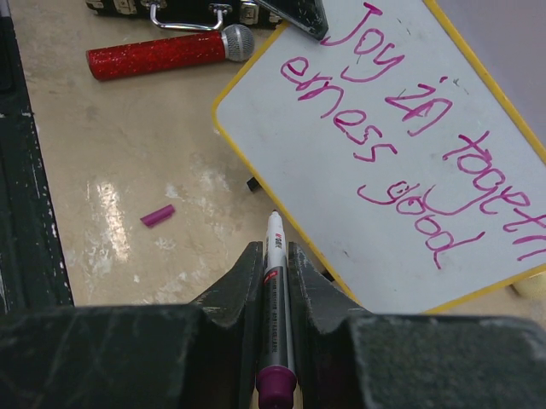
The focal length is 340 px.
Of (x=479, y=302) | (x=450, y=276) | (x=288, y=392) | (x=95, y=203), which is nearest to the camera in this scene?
(x=288, y=392)

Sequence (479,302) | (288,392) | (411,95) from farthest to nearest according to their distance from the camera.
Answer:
(479,302)
(411,95)
(288,392)

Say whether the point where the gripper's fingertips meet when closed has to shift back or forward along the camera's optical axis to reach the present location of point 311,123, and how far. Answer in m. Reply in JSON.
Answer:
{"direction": "forward", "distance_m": 0.159}

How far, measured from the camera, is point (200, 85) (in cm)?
49.4

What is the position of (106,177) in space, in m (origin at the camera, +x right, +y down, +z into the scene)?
(-0.223, -0.041, 0.429)

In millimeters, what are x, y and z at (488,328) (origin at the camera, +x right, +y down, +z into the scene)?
(20, 12, 33)

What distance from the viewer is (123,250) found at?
405 mm

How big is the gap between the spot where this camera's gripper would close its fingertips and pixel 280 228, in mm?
25

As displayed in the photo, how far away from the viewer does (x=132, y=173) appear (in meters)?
0.437

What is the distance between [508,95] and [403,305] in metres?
0.496

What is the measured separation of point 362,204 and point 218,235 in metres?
0.197

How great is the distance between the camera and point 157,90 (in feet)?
1.574

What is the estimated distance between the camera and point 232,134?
1.115 ft

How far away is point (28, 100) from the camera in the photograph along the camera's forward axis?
17.54 inches

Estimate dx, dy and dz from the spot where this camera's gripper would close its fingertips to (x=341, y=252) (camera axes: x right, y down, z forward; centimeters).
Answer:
(6.2, 2.4, 17.7)

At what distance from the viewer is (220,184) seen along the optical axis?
1.476 ft

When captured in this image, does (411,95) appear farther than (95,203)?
No

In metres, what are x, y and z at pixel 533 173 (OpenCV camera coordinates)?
(0.191, -0.027, 0.249)

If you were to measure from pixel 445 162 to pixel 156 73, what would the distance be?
41.4 cm

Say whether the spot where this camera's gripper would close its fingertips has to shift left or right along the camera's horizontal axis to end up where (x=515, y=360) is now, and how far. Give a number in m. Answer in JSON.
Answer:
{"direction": "right", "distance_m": 0.023}

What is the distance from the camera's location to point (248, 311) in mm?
78

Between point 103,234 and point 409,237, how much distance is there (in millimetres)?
348

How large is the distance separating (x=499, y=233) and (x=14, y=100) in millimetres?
583

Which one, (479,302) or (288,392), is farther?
(479,302)

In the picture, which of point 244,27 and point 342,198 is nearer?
point 342,198

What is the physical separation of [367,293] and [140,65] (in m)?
0.418

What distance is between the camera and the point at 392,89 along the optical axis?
0.899ft
